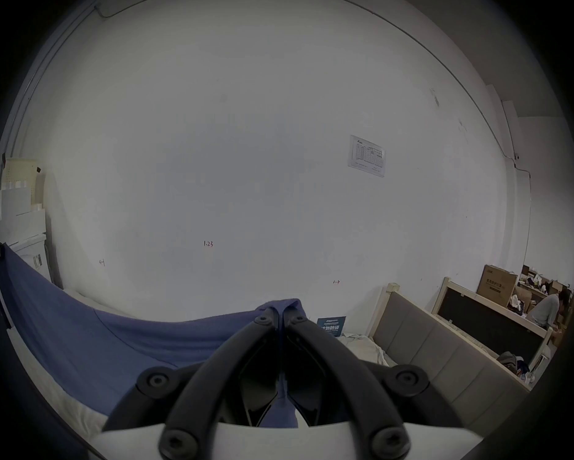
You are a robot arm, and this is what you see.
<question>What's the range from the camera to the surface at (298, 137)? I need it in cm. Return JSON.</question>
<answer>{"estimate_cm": 67.9}</answer>
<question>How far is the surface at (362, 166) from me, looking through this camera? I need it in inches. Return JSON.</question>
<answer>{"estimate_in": 29.9}</answer>
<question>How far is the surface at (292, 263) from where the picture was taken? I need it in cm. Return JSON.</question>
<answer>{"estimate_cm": 76.3}</answer>
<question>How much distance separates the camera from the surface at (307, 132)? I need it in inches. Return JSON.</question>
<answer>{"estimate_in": 26.9}</answer>
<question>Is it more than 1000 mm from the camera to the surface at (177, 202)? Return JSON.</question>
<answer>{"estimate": false}</answer>
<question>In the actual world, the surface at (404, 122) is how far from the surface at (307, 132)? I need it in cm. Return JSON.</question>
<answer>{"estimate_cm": 66.3}</answer>
